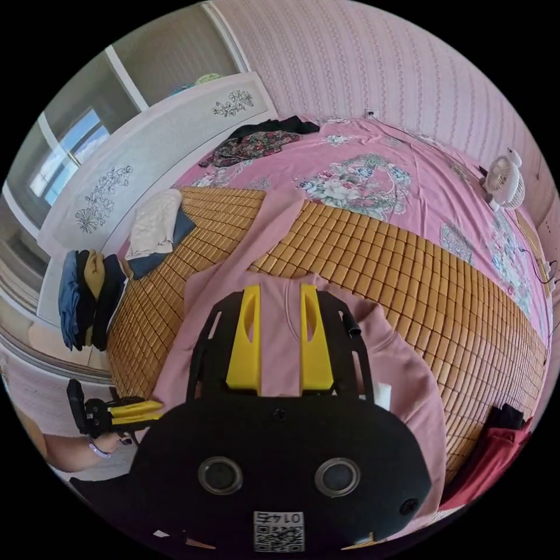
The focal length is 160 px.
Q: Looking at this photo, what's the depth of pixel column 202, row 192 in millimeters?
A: 523
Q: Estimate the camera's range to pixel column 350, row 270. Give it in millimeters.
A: 274
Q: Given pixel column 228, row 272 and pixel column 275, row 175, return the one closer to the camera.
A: pixel column 228, row 272
